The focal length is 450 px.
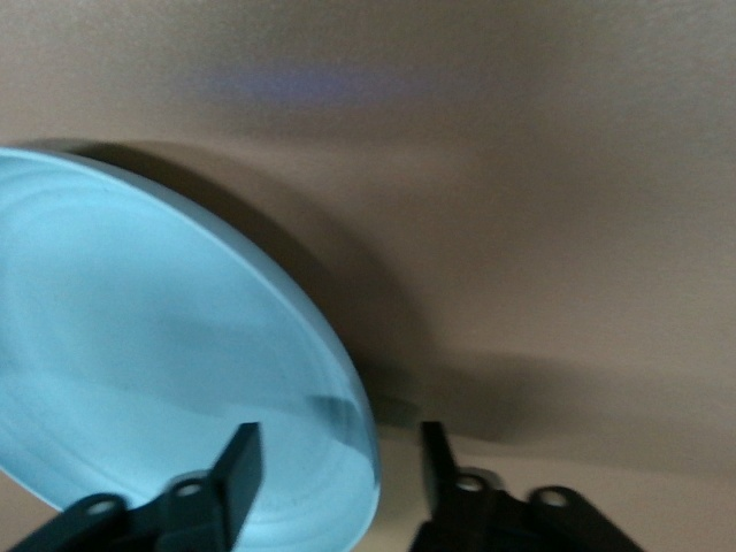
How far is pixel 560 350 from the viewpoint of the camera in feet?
0.44

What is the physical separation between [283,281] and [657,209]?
0.10 metres

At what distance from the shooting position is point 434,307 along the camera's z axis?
5.45 inches

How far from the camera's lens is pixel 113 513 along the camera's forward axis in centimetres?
10.2

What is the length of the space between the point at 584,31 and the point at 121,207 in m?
0.14

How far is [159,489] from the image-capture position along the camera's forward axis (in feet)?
0.72

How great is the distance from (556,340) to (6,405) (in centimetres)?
24.4

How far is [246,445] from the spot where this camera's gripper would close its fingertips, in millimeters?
38

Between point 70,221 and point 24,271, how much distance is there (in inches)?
1.56

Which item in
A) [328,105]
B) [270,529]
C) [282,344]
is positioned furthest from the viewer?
[270,529]

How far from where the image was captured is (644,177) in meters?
0.10

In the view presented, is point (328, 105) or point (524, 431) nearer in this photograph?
point (328, 105)

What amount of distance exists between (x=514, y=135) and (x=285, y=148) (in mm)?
61

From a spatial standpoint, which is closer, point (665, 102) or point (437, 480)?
point (665, 102)

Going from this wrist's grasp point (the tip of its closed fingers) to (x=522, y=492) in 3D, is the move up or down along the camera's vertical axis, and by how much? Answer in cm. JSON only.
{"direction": "down", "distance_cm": 2.3}

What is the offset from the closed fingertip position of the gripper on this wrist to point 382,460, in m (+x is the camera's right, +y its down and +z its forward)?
(0.015, 0.015, 0.017)

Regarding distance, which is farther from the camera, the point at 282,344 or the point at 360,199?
the point at 282,344

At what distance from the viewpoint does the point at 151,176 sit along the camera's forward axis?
5.51 inches

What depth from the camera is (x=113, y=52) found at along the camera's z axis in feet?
0.40

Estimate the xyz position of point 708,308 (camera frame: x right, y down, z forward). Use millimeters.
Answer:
(90, 8, 117)

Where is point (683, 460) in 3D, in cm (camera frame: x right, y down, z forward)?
(10.2, 6.0, 14.3)

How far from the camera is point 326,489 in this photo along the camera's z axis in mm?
180

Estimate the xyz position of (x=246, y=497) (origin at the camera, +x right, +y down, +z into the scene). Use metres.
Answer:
(-0.039, 0.069, 0.139)

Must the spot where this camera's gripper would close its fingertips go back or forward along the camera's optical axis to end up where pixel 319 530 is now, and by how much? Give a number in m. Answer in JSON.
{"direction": "forward", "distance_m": 0.023}

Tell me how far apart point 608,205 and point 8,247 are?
20.4 centimetres

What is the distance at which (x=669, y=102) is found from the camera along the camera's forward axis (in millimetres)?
97

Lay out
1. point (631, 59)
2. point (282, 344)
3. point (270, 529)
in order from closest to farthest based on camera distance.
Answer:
point (631, 59) < point (282, 344) < point (270, 529)
